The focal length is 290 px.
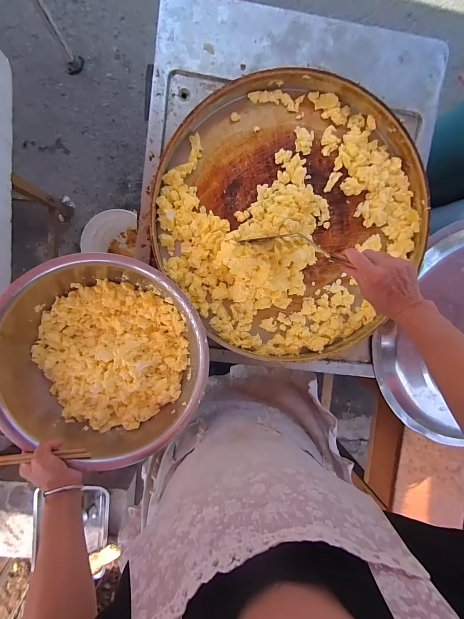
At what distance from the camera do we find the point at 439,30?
4.358 feet

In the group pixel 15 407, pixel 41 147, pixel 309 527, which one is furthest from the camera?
pixel 41 147

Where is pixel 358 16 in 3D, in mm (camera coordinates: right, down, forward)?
(525, -1225, 1288)

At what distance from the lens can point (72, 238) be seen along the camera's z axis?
125.9cm

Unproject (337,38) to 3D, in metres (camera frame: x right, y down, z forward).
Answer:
(0.214, -0.555, 0.628)

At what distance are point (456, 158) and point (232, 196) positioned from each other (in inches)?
31.81

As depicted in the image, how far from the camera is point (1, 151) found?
55.6 centimetres

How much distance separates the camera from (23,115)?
44.50 inches

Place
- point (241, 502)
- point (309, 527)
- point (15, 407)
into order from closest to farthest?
point (309, 527) < point (241, 502) < point (15, 407)

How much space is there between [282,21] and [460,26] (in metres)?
1.275

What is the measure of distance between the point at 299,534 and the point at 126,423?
469 mm

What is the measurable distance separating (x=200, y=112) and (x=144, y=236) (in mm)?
258

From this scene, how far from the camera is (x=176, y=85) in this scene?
607 millimetres

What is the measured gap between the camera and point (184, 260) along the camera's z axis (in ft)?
1.953

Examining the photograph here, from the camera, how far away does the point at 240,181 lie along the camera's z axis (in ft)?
1.983

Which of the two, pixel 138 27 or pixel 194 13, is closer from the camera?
pixel 194 13

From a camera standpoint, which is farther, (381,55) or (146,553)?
(381,55)

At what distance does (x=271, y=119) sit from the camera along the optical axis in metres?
0.601

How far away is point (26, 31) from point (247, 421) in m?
1.611

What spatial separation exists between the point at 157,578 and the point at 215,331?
17.12 inches

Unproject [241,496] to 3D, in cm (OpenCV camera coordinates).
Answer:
(0.8, 17.2, 25.8)

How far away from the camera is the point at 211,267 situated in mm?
600

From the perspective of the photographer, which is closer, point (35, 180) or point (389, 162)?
point (389, 162)
